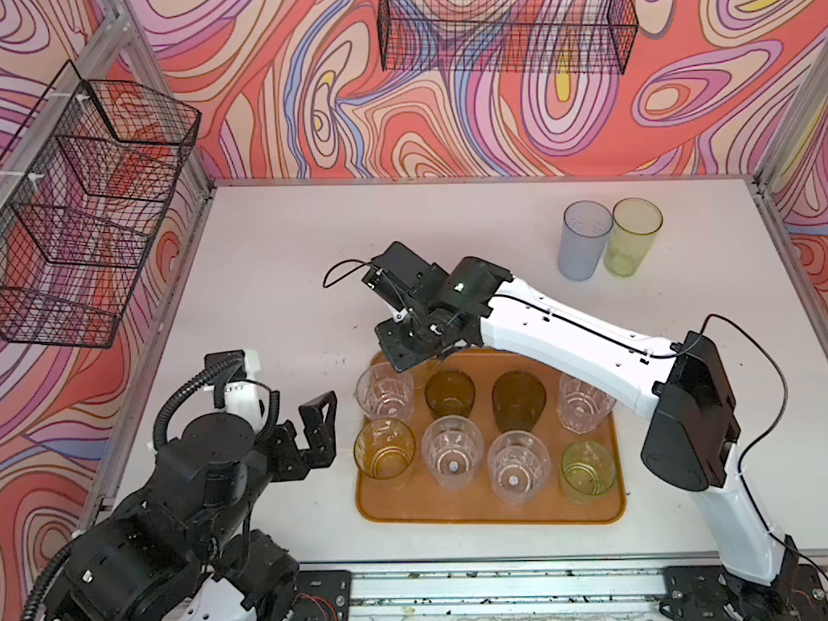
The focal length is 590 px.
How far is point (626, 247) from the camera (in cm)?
100.4
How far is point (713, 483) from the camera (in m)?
0.525
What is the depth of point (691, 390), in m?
0.570
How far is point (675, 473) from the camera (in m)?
0.543
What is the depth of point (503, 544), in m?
0.801
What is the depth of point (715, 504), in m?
0.577
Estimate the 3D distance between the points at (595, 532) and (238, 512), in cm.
50.8
